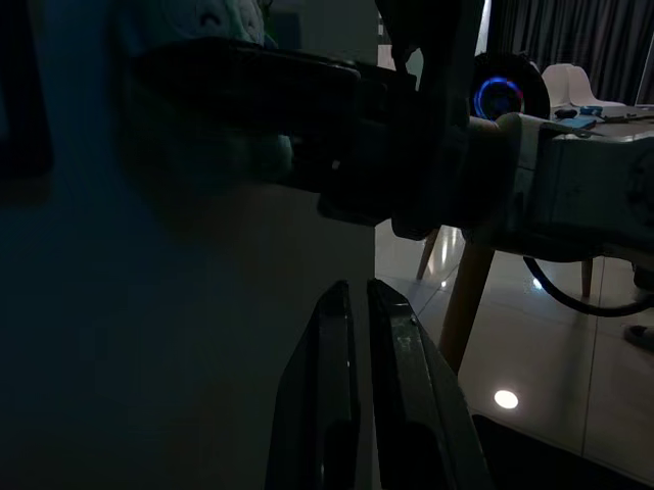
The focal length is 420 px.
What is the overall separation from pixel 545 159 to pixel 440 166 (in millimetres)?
43

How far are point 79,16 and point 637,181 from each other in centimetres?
20.2

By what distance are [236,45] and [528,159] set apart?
11.4 cm

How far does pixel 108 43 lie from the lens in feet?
0.479

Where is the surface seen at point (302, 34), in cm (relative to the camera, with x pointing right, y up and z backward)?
(-1.6, 11.2, -23.5)

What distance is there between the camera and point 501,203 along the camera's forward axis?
0.546 feet

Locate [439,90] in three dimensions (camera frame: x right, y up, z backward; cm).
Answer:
(3.9, 5.2, -15.1)

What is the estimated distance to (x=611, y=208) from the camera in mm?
157

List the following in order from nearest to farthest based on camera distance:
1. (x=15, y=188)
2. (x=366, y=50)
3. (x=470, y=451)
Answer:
1. (x=470, y=451)
2. (x=15, y=188)
3. (x=366, y=50)

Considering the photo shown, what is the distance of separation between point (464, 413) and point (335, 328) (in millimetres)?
28

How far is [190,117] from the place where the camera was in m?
0.144

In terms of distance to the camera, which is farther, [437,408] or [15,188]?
[15,188]

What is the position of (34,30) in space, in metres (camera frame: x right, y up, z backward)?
(-0.092, 0.064, -0.131)

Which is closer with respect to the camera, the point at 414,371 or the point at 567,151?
the point at 414,371

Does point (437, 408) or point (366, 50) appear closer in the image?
point (437, 408)

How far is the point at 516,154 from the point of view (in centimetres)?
16.1

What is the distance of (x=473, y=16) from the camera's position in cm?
14.4

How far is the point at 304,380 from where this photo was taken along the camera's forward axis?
7.5 centimetres

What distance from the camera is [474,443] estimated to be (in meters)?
0.068

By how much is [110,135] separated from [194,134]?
3.4cm

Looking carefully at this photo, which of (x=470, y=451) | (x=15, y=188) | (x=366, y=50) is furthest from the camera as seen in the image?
(x=366, y=50)

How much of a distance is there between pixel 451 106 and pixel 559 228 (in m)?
0.063

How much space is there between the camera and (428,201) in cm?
16.1
